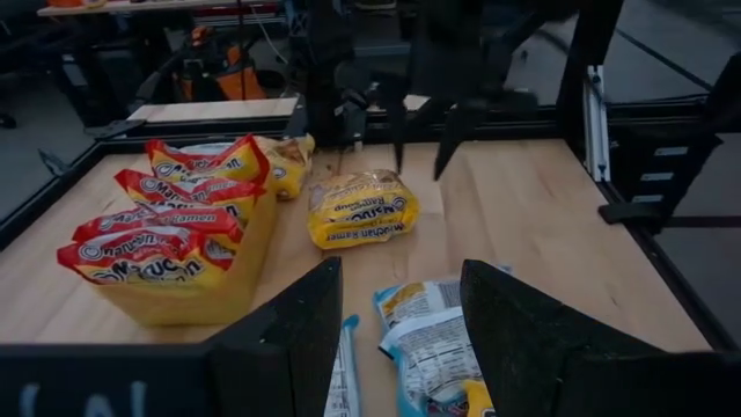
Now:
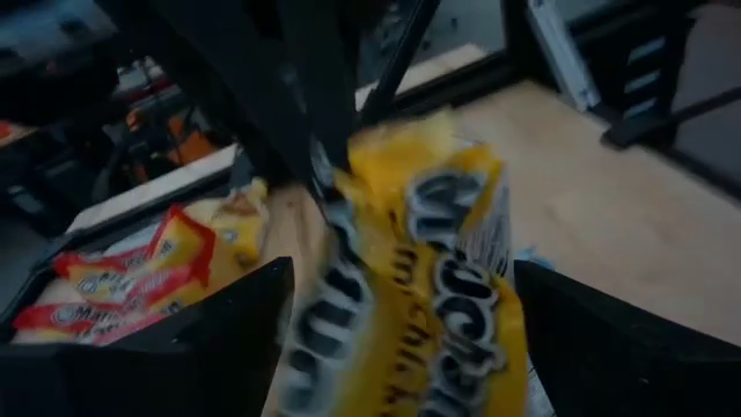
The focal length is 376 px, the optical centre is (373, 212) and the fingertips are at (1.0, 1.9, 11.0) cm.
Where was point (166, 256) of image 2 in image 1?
[230, 170]
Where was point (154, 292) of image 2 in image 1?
[218, 193]
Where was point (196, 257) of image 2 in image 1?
[253, 180]
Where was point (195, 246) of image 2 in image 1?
[254, 171]
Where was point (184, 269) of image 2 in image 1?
[243, 185]
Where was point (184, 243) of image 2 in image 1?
[248, 166]
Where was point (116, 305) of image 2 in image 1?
[185, 191]
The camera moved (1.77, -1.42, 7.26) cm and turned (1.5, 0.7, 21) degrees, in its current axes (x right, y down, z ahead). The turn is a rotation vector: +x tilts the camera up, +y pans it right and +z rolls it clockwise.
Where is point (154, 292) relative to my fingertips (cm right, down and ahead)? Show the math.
Same point in image 1: (218, 193)
Lens distortion: small
With the camera's turn undone = (218, 193) rotated by (-1.5, -0.7, -21) degrees = (218, 261)
Disparity in x = 218 − 154 = 64 px
Pixels from centre = 218 − 373 = -155 px
Depth = (focal length × move right − pixels from centre × move ahead) ÷ disparity = (376 × 1.77 − (-155) × 7.26) ÷ 64 = (665.52 − (-1125.3)) ÷ 64 = 1790.82 ÷ 64 = 28.0 cm
Right of the camera = (x − centre x) × depth ÷ focal length = (154 − 373) × 28.0 ÷ 376 = -16.3 cm
Down from the camera = (y − centre y) × depth ÷ focal length = (292 − 212) × 28.0 ÷ 376 = 6.0 cm
From the fingertips = (right, down, depth) − fingertips = (-16.3, 6.0, 28.0) − (1.0, 1.9, 11.0) = (-17.3, 4.1, 17.0) cm
Between the fingers? no
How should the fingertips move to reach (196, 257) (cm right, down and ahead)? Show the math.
Same point in image 1: (253, 180)
Lens distortion: small
With the camera's turn undone = (253, 180) rotated by (-1.5, -0.7, -21) degrees = (246, 236)
Disparity in x = 246 − 196 = 50 px
Pixels from centre = 246 − 373 = -127 px
Depth = (focal length × move right − pixels from centre × move ahead) ÷ disparity = (376 × 1.77 − (-127) × 7.26) ÷ 50 = (665.52 − (-922.02)) ÷ 50 = 1587.54 ÷ 50 = 31.8 cm
Right of the camera ≈ -15.1 cm
Down from the camera ≈ 3.9 cm
From the fingertips = (right, down, depth) − fingertips = (-15.1, 3.9, 31.8) − (1.0, 1.9, 11.0) = (-16.1, 2.0, 20.8) cm
Between the fingers? no
